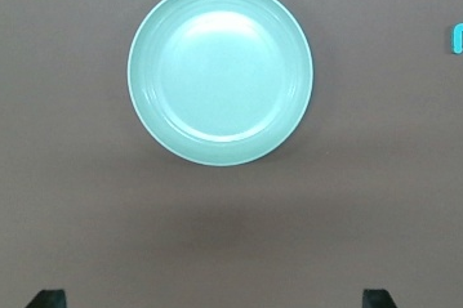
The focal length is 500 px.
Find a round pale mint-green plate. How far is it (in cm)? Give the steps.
Pixel: (219, 72)
Edge pixels: (128, 73), (312, 73)
Span in the image = 312 - 128 = 184 px
Physical span ≈ 19.6 cm
Depth = focal length * physical span / span in the image = 500 * 19.6 / 184 = 53.3 cm
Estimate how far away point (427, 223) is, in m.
0.581
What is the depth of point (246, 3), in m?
0.535
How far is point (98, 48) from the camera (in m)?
0.552
